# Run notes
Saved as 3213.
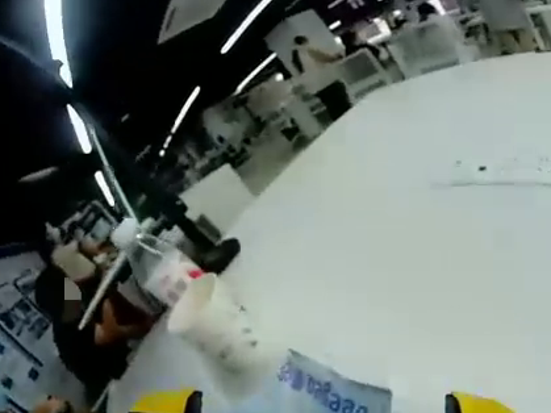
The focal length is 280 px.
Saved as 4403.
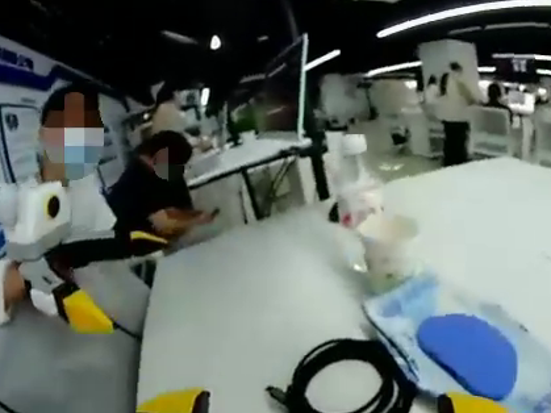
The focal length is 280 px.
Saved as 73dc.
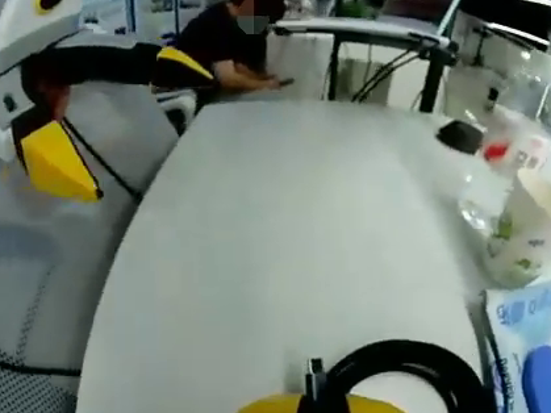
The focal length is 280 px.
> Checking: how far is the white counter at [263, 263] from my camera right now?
0.19m
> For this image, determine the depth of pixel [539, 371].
0.09m
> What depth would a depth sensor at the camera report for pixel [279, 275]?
0.18m
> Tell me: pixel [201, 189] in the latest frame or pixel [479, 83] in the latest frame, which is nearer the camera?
pixel [201, 189] in the latest frame
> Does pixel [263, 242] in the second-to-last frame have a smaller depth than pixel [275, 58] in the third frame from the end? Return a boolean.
true
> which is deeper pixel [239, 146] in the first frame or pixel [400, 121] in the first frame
pixel [239, 146] in the first frame
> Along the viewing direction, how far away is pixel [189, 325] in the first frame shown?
0.20m
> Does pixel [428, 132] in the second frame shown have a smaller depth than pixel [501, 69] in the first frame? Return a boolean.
false
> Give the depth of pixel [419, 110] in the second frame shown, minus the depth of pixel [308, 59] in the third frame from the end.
0.63m
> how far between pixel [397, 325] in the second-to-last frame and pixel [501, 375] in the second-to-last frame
0.11m
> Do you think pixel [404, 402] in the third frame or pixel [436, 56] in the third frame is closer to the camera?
pixel [404, 402] in the third frame
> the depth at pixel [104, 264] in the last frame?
0.22m
